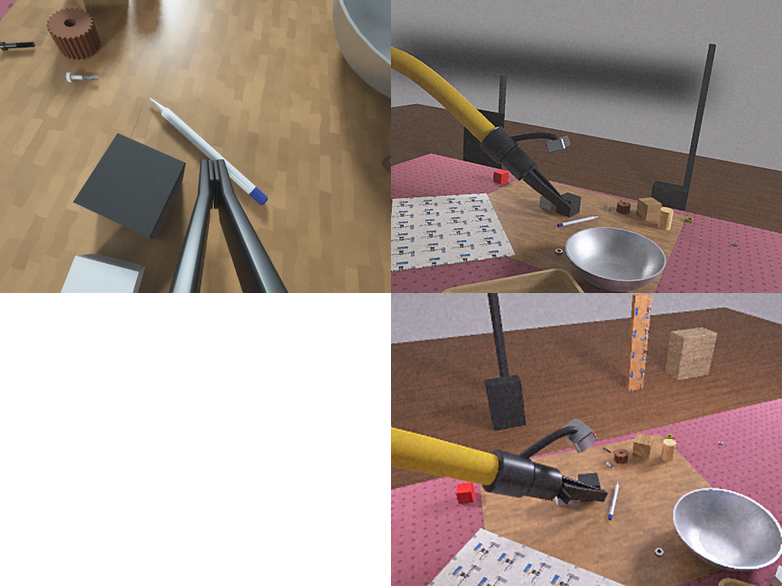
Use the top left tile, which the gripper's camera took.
Input: Can you measure the gear at (76, 36) to the block at (133, 186)? (Unit: centimetres)
Output: 12.9
Input: Estimate the distance that separates the bolt at (72, 77) and the pen at (211, 153). (Unit: centimetres)
Output: 12.1
Input: Which lies at the greater depth: the bolt at (72, 77) or the block at (133, 186)?
Output: bolt
Input: Checking: how far is the point at (168, 57) from the point at (68, 207)? (Unit: centimetres)
Output: 13.8
Input: I'd like to know the distance between the point at (354, 184) and the point at (167, 131). (Unit: centimetres)
Output: 14.2
Input: Could you estimate how far the pen at (211, 153) is from the camera? (Unit: centimetres)
Output: 15.9
Input: The point at (302, 166) — depth? (Unit: centimetres)
Output: 16.9
Input: Distance between the point at (302, 166) and the point at (39, 71) please
(Unit: centimetres)
Output: 21.4
